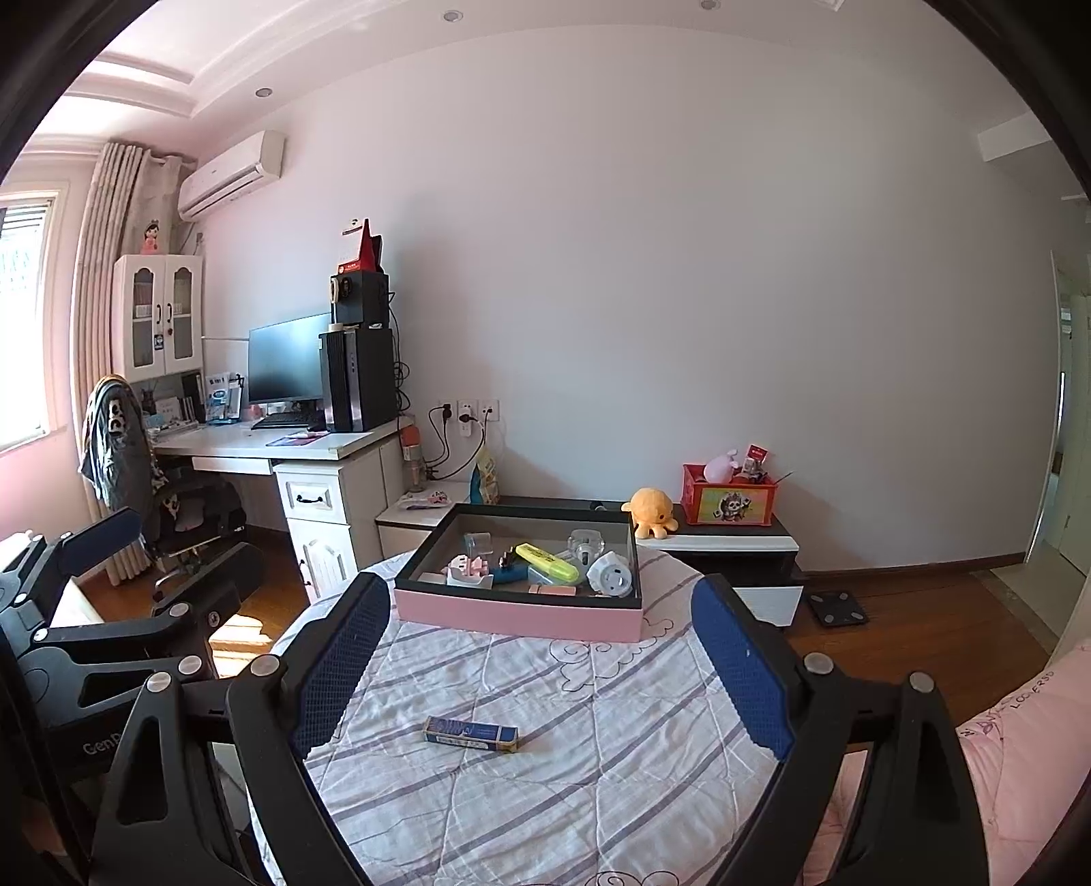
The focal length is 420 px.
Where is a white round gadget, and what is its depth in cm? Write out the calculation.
Pixel: (611, 576)
Edge pixels: (587, 574), (631, 574)
Size in the image = 631 - 587 = 44 px
True size ~ 5.2 cm
Depth = focal length * true size / size in the image = 420 * 5.2 / 44 = 49.6 cm
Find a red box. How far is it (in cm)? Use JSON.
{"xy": [706, 503], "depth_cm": 139.6}
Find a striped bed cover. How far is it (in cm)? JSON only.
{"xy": [634, 773], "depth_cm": 26.2}
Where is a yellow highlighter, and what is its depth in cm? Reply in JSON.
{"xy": [543, 561], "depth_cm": 51.4}
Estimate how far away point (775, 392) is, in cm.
144.7
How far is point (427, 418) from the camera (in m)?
1.694
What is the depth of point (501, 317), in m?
1.542
